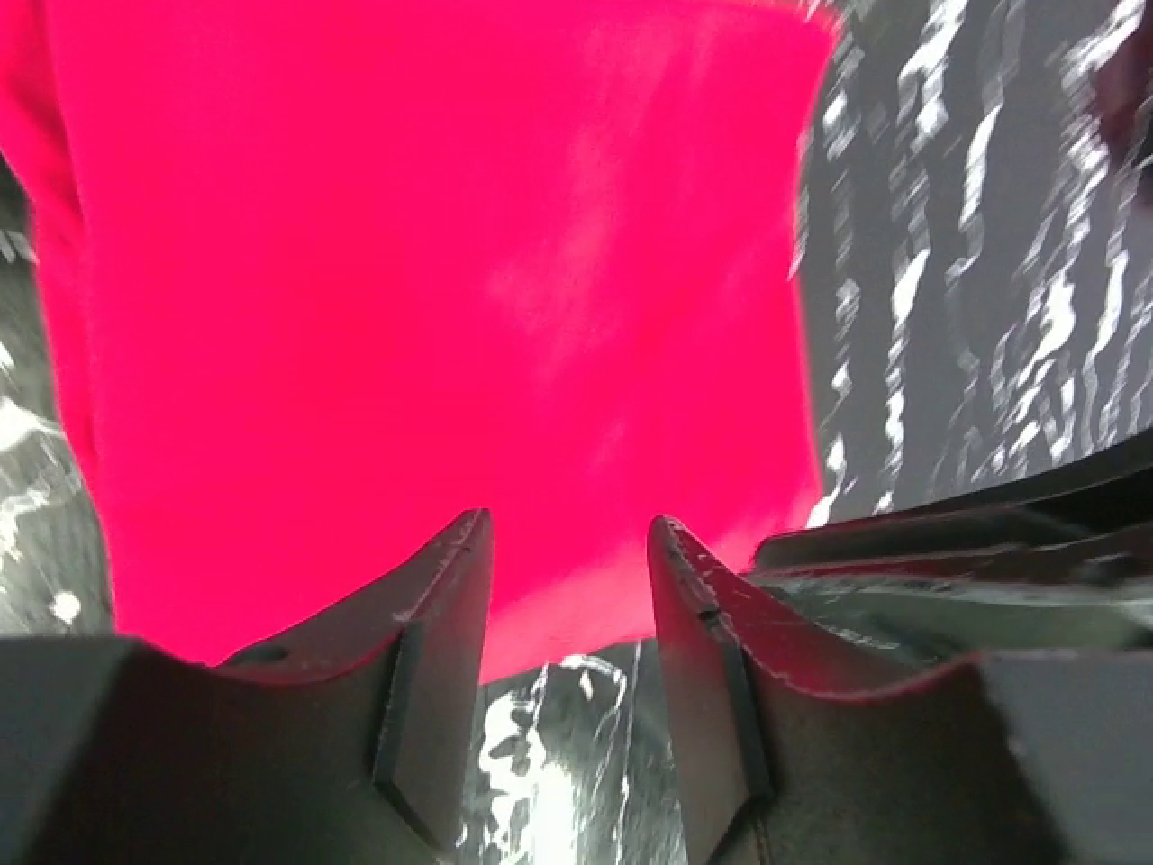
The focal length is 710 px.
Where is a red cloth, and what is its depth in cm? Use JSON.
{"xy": [393, 265], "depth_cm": 19.7}
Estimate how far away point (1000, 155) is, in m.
0.32
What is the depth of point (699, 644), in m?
0.09
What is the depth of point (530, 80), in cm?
20.2
